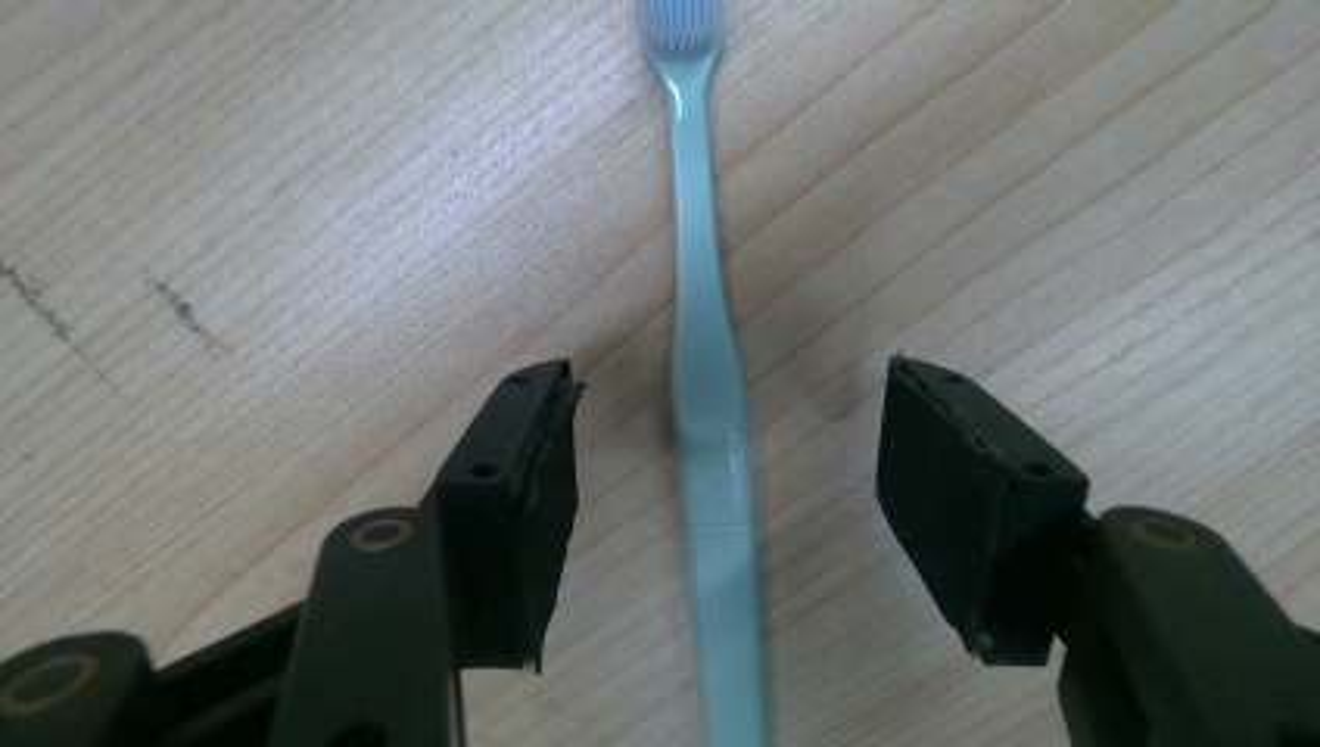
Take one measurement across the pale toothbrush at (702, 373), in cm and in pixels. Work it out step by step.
True size: about 1.1 cm
Endpoints: (673, 375), (738, 371)
Size in pixels = sqrt((738 - 673)^2 + (375 - 371)^2) = 65 px
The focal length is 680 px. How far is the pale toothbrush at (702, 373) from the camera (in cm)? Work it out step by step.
Depth = focal length * true size / size in pixels = 680 * 1.1 / 65 = 11.5 cm
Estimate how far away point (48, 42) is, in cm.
10.5
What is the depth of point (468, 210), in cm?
11.2
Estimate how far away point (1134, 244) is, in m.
0.11
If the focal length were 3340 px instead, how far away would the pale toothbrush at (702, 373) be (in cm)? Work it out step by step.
Depth = focal length * true size / size in pixels = 3340 * 1.1 / 65 = 56.5 cm
